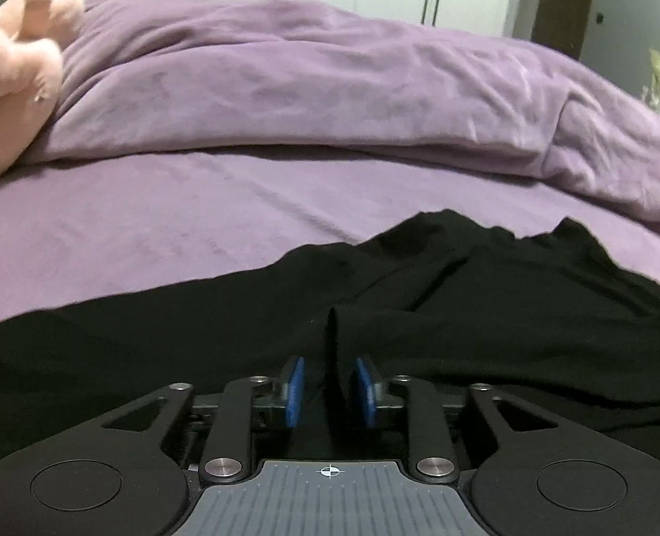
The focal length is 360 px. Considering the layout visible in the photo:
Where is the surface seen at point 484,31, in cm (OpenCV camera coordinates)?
(85.5, -131.8, 154.9)

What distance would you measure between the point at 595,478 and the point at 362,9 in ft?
6.718

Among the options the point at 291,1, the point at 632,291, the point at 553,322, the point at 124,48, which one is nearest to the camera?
the point at 553,322

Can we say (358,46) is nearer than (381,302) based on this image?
No

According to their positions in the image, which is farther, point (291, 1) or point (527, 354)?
point (291, 1)

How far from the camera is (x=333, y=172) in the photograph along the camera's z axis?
0.407 metres

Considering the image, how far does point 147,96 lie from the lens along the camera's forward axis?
0.399m

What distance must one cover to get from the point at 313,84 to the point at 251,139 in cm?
10.7

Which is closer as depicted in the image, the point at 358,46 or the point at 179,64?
the point at 179,64

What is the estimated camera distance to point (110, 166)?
0.392 m

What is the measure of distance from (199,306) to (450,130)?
370 mm

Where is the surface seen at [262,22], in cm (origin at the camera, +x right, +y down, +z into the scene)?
(-11.3, -41.2, 49.4)

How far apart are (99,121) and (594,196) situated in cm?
72.8

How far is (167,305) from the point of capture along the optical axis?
0.218 metres

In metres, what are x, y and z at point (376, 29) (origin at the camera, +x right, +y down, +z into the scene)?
(0.079, -0.406, 0.510)

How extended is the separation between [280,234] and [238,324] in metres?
0.112

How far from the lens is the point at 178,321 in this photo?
0.682 ft

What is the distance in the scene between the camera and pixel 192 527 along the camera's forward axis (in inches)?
1.70

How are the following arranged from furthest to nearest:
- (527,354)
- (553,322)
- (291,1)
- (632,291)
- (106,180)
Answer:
(291,1) > (106,180) > (632,291) > (553,322) > (527,354)

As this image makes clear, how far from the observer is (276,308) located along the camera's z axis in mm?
228

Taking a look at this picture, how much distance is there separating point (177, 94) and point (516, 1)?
203.0cm

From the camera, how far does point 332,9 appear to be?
0.538 metres

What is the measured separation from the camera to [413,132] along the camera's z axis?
16.62 inches
